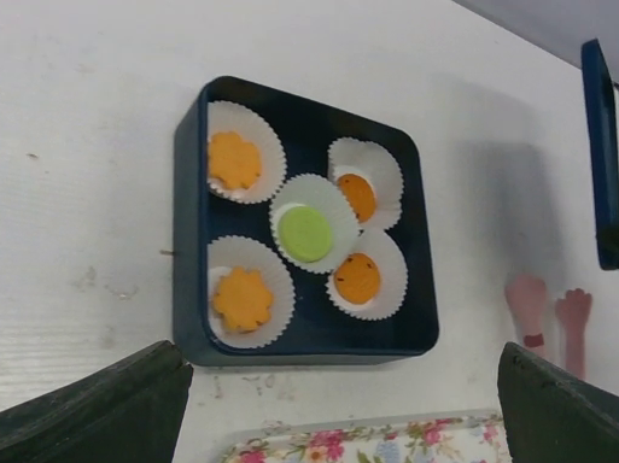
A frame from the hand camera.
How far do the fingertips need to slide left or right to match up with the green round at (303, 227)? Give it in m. Left: 0.038 m
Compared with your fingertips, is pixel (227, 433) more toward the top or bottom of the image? Bottom
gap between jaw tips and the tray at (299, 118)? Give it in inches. 11.4 in
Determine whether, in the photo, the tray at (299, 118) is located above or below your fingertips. Above
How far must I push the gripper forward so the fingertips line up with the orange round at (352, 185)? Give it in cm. 27.2 cm
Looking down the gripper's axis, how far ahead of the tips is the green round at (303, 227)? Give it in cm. 21.3 cm
